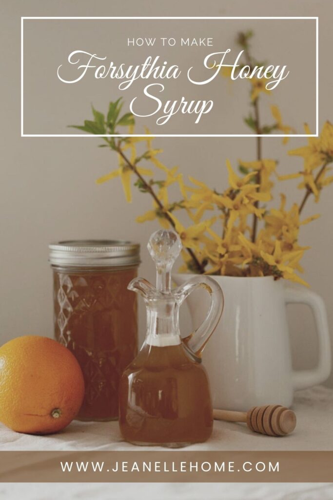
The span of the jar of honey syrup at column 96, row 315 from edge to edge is 6 centimetres.
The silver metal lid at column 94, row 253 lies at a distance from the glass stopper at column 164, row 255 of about 7 centimetres.
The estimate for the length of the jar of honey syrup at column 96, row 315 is 14 centimetres.
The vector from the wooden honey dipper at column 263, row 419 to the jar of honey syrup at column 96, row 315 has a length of 15 centimetres.
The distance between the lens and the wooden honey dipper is 75 centimetres.
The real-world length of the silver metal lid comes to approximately 7 centimetres.
